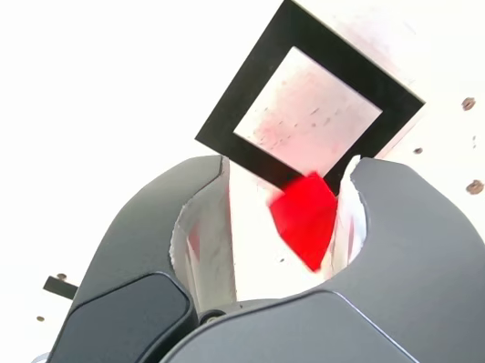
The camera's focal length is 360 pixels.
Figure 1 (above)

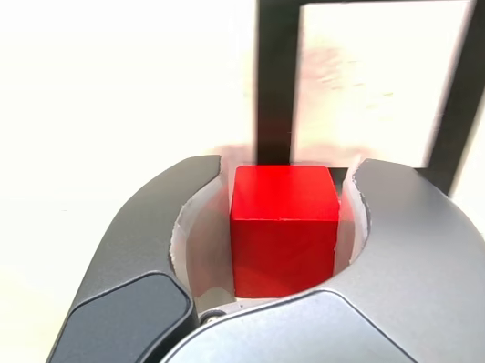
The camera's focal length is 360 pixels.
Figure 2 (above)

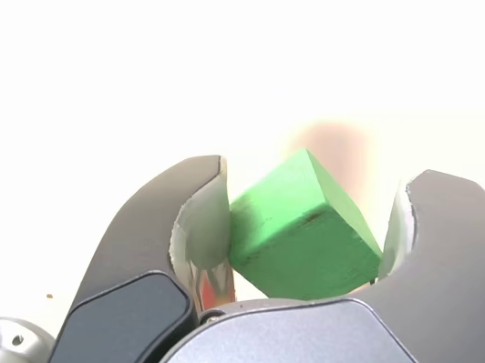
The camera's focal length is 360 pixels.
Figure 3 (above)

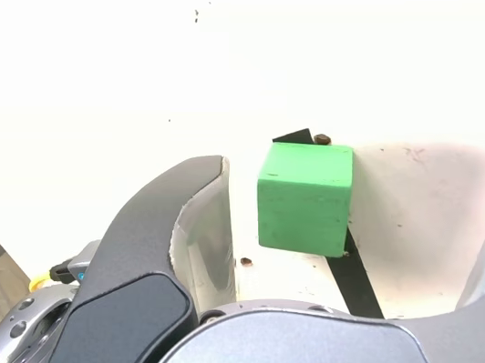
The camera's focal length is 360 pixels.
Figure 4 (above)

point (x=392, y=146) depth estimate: 175mm
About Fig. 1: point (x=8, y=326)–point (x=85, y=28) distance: 286mm
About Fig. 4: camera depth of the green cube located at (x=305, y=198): 157mm
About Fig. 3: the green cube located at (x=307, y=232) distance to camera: 107mm
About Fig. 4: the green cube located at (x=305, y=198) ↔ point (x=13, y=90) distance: 193mm
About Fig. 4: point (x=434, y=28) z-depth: 148mm
